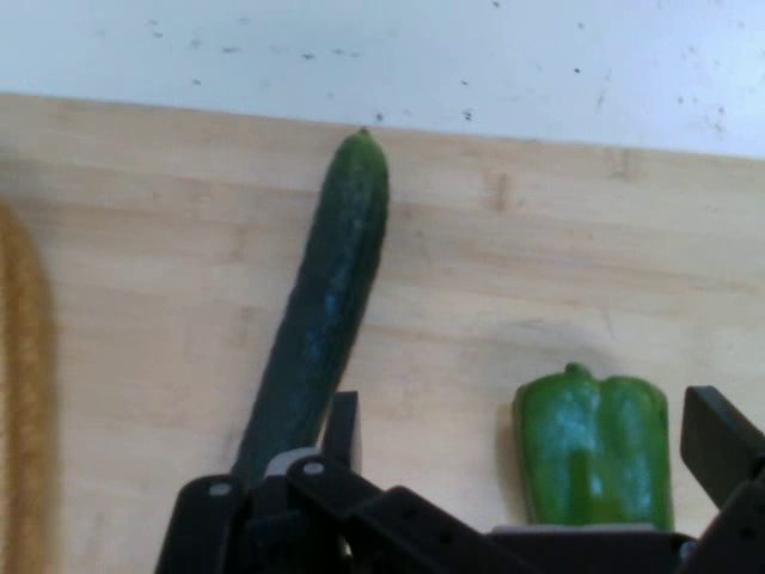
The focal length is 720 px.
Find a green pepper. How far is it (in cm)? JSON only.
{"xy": [591, 437], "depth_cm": 29.1}
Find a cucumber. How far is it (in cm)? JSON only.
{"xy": [319, 323], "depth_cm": 34.8}
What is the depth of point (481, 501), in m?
0.350
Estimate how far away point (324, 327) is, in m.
0.348
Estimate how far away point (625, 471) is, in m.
0.284
